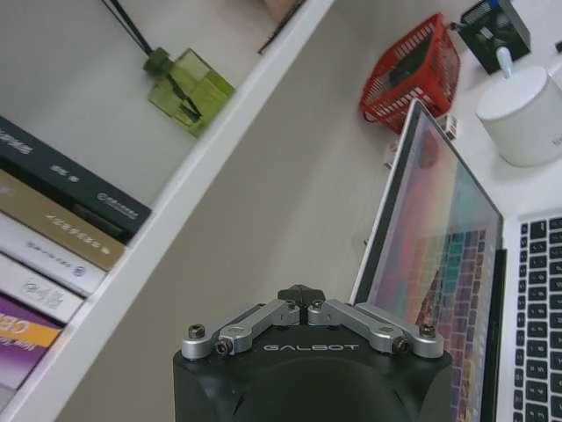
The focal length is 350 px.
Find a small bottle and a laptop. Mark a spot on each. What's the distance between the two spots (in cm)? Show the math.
Small bottle: at (188, 91), depth: about 49.6 cm
Laptop: at (467, 272), depth: about 34.1 cm
Gap across the image: about 39.5 cm
Depth gap = 49.6 - 34.1 = 15.5 cm
Distance = sqrt(gap across the image^2 + depth gap^2) = sqrt(39.5^2 + 15.5^2) = 42.4 cm
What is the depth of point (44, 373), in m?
0.178
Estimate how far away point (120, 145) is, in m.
0.458
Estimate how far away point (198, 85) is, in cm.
50.5
